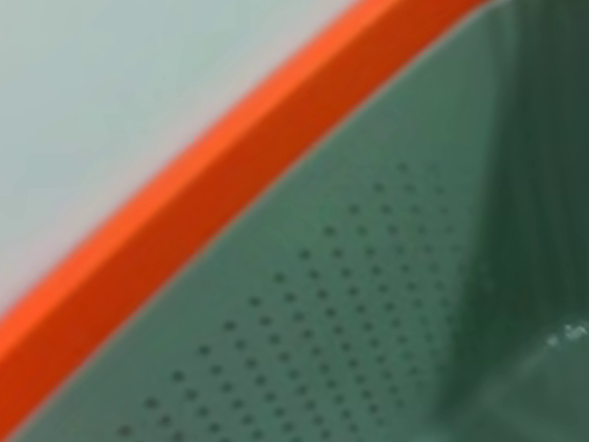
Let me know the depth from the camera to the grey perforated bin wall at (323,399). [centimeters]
I'd estimate 34.4 centimeters.
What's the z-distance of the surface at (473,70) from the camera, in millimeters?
About 311 millimeters from the camera.
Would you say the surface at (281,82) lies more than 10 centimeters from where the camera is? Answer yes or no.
yes
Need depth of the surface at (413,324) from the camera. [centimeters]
Its depth is about 36.0 centimeters.
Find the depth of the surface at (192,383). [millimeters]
It's about 293 millimeters away.
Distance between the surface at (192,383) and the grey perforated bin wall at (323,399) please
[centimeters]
It comes to 6.4 centimeters.
